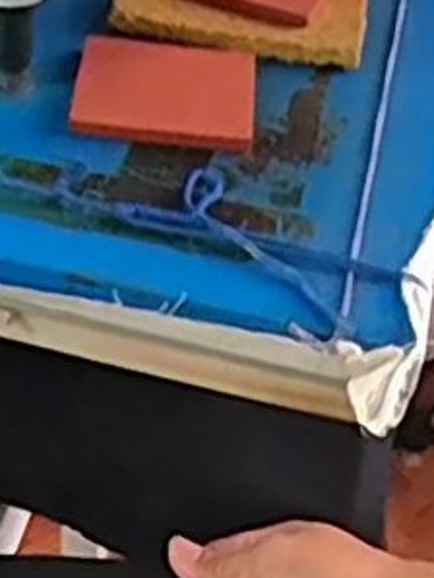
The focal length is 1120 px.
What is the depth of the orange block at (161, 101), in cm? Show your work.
Opposite edges: (73, 83), (254, 106)
Physical size ≈ 9.3 cm
Size in pixels = sqrt((254 - 73)^2 + (106 - 83)^2) = 182 px
Distance = focal length * physical size / size in pixels = 1120 * 9.3 / 182 = 57.2 cm
